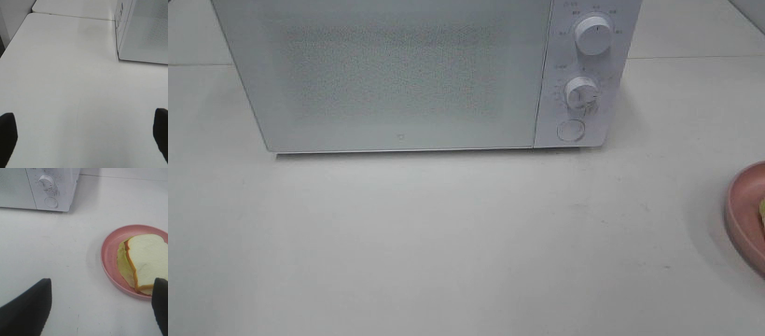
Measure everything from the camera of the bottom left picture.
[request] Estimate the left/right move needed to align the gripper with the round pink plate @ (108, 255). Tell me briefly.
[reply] Something like 0.8in to the right.
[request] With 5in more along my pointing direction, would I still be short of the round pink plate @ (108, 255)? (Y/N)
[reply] Y
